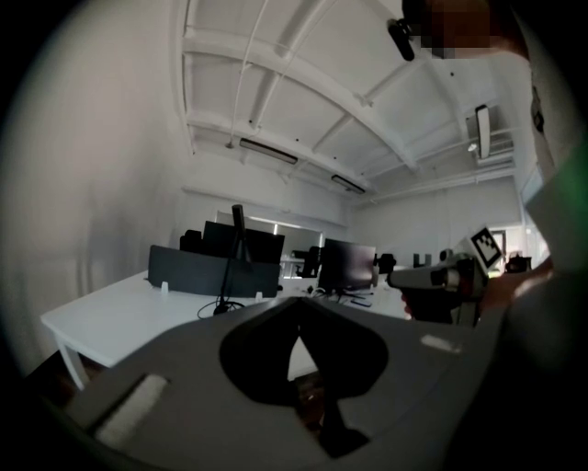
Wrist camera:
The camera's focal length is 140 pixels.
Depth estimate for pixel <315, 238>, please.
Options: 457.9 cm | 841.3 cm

457.9 cm

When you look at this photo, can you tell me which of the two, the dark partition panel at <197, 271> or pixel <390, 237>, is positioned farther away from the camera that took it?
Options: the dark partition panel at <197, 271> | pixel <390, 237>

pixel <390, 237>

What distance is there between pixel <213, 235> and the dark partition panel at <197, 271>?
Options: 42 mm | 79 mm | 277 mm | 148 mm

277 mm

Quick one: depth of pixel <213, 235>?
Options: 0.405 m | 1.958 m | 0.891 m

0.891 m

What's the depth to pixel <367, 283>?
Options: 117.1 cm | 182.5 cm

117.1 cm

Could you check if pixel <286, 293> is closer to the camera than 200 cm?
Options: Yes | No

Yes

